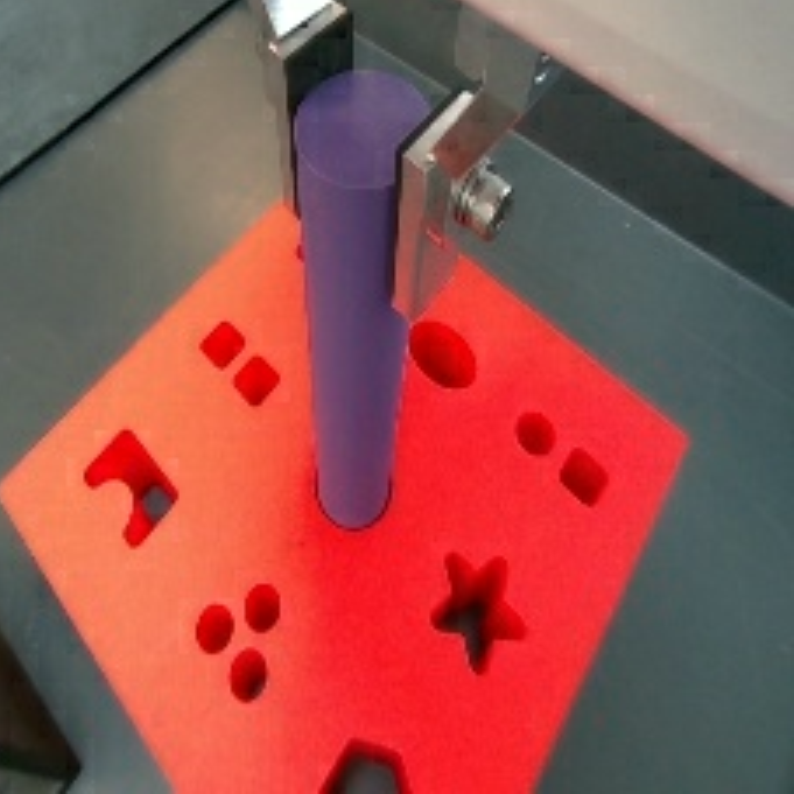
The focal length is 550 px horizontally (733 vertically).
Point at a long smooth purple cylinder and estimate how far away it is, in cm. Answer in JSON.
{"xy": [351, 131], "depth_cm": 12.5}
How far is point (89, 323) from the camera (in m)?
0.35
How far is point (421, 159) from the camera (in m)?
0.11
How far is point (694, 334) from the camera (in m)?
0.34
